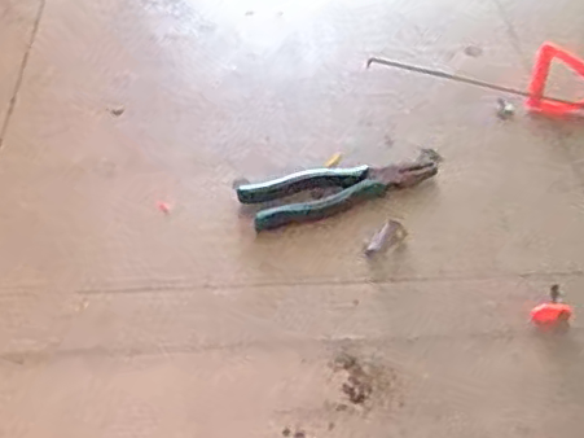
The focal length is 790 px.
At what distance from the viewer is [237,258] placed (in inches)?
28.12

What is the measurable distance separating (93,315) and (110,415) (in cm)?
10.4

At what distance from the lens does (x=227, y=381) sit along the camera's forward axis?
2.030 feet

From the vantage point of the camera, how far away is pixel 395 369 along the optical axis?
2.036 ft

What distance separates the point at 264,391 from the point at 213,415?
0.043 metres

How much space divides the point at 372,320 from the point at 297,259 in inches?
3.66

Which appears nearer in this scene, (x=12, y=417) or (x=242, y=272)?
(x=12, y=417)

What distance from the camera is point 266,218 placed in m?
0.729

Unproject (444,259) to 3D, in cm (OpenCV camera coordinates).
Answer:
(13.6, 3.6, 69.5)

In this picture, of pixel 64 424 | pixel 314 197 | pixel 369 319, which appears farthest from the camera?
pixel 314 197

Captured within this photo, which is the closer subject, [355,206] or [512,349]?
[512,349]

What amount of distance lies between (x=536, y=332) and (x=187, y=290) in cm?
29.8

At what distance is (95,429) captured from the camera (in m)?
0.586

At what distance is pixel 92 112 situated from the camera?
0.889 metres

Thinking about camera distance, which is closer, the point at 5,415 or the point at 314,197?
the point at 5,415

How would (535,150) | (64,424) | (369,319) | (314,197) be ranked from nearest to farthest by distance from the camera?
1. (64,424)
2. (369,319)
3. (314,197)
4. (535,150)

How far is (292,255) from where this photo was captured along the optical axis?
0.707 metres

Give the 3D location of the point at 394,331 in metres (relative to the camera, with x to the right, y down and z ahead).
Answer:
(0.084, 0.092, 0.645)

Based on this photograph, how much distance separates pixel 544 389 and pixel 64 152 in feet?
1.761

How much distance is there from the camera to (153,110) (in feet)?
3.013

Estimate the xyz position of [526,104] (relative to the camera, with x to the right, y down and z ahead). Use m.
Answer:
(0.249, -0.122, 0.829)

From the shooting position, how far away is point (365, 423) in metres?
0.590

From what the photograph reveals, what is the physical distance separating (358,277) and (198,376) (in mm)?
165
